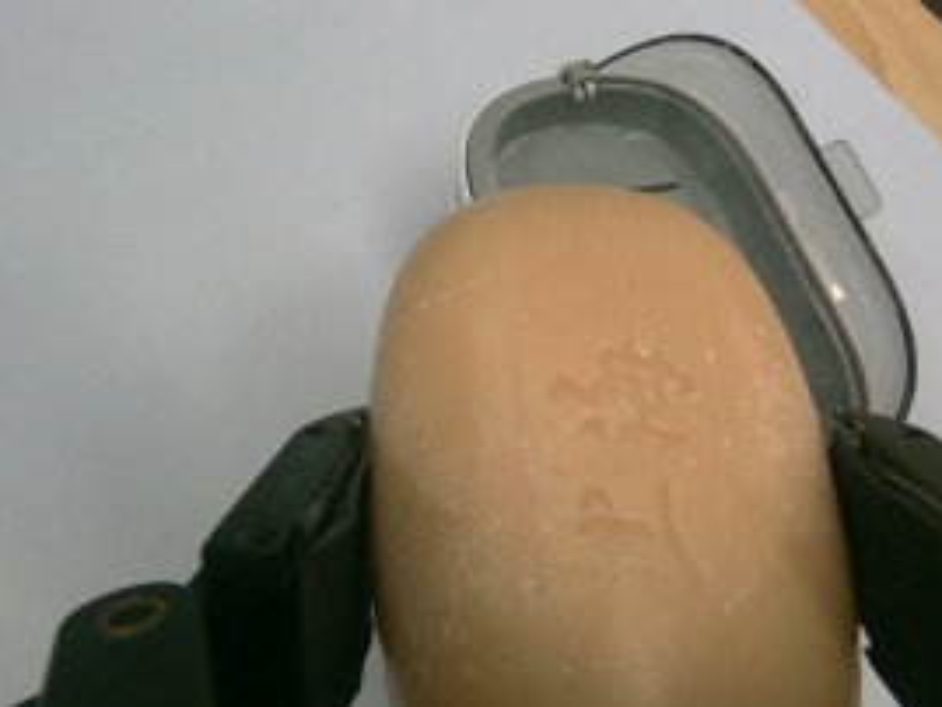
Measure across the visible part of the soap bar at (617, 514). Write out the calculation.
Actual size ≈ 5.3 cm
Endpoints: (371, 530), (836, 501)
Size in the image = √((836 - 371)² + (530 - 501)²) = 466 px
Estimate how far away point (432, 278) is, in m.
0.09
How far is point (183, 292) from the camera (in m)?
0.22
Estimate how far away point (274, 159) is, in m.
0.24
